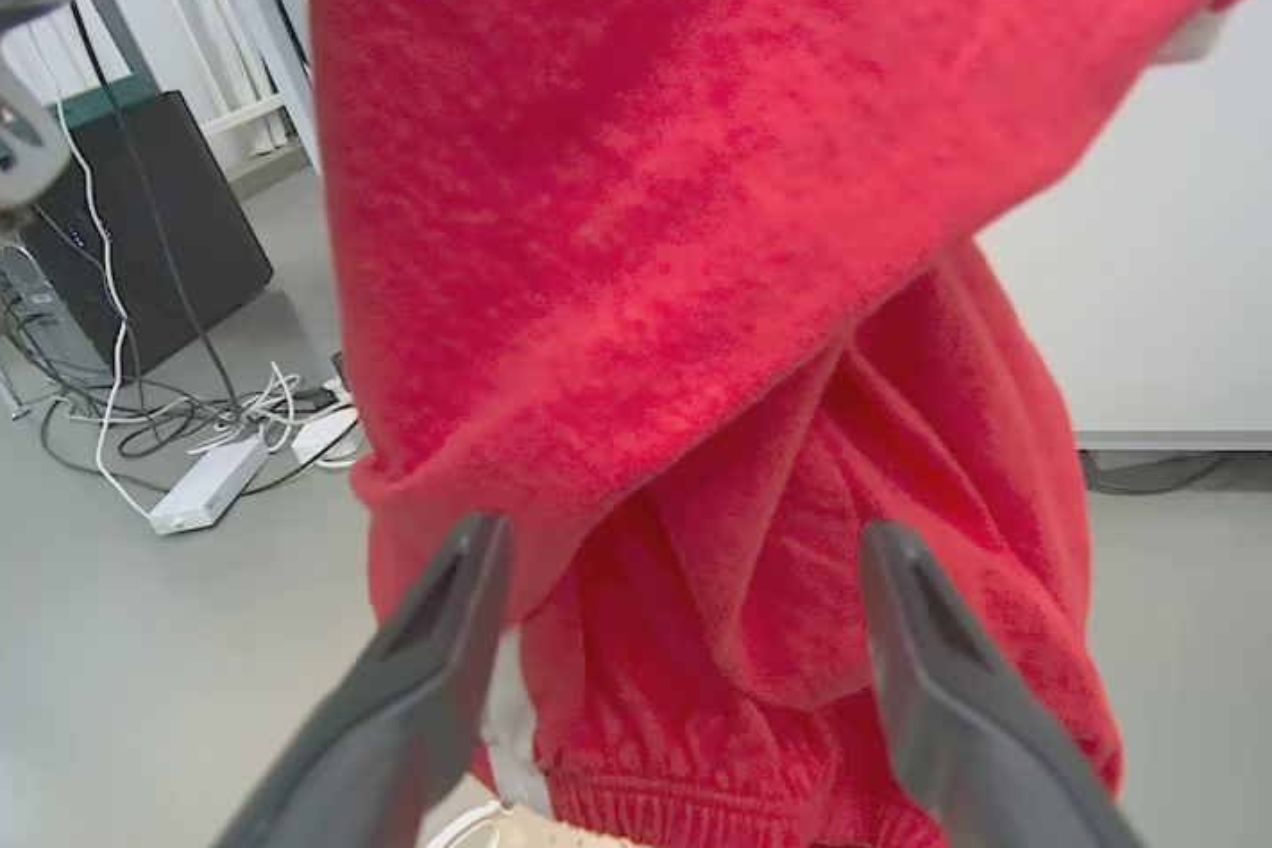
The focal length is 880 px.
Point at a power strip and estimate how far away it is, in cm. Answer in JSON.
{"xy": [194, 507], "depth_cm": 123.1}
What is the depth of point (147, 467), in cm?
143.2
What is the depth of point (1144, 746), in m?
0.613
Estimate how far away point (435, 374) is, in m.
0.117
